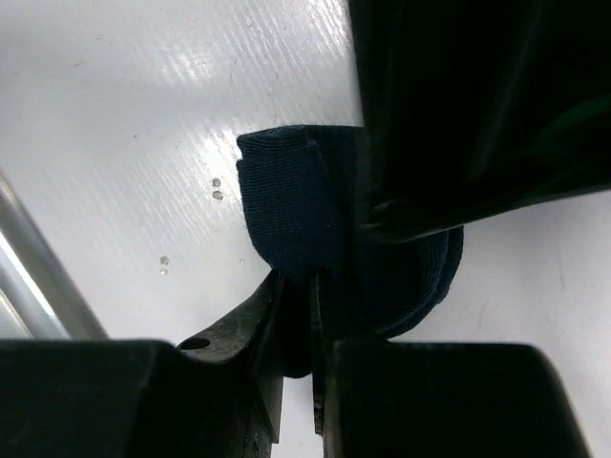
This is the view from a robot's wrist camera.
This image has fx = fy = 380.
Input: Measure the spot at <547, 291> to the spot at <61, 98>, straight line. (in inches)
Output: ~9in
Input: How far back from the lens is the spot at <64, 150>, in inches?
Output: ~6in
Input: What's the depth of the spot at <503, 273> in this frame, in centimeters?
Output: ~15cm
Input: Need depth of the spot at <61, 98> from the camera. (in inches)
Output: ~6in
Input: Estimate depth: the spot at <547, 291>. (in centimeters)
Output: ~15cm
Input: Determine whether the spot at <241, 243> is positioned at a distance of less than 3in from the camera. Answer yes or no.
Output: no
